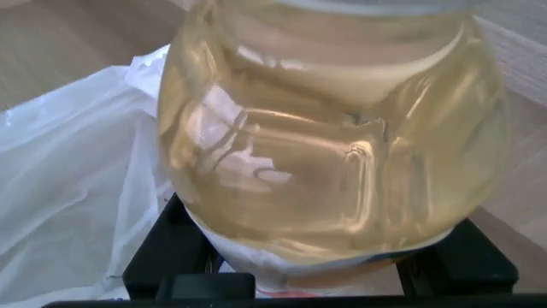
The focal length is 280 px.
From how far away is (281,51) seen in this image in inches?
7.36

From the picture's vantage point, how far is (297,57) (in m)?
0.185

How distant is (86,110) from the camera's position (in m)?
0.187

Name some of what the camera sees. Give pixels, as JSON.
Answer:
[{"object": "bottle", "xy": [332, 136]}]

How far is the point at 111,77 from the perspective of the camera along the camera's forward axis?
202 mm
